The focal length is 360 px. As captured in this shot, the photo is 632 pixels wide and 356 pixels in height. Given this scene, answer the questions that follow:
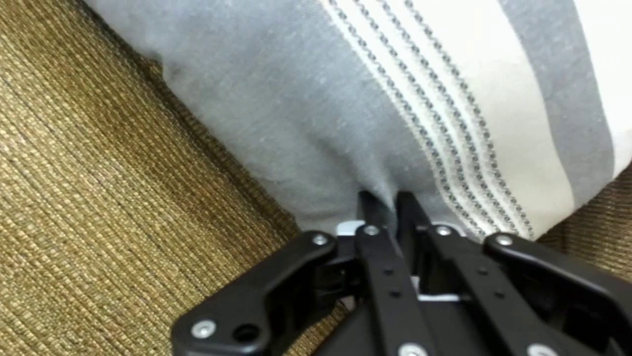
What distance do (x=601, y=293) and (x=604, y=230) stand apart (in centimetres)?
14.8

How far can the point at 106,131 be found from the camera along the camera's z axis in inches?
7.40

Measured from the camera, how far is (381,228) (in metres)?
0.131

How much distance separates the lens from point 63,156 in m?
0.176

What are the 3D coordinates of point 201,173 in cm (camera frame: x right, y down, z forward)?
(-6.6, -0.4, 20.3)

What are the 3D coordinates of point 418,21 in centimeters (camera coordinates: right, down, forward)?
(3.6, -5.6, 12.8)

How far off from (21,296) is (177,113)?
113mm

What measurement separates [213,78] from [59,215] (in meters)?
0.097

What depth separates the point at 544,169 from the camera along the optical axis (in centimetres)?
15.6

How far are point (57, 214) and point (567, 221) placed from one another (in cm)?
28.4

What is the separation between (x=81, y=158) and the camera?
0.179 m

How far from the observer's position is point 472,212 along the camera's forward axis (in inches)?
6.20

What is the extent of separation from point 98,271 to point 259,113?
106mm

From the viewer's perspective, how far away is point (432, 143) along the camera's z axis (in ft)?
0.469

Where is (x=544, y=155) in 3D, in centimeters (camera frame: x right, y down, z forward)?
(9.5, -1.0, 15.3)

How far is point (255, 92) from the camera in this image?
152 mm

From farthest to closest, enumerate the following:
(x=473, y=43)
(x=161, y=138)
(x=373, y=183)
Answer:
(x=161, y=138), (x=373, y=183), (x=473, y=43)

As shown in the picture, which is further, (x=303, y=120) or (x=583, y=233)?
(x=583, y=233)

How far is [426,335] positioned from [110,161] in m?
0.175

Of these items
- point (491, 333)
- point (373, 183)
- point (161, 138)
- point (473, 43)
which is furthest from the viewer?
point (161, 138)

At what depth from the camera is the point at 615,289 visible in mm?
96

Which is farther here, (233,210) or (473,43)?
(233,210)

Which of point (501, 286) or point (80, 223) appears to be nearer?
point (501, 286)
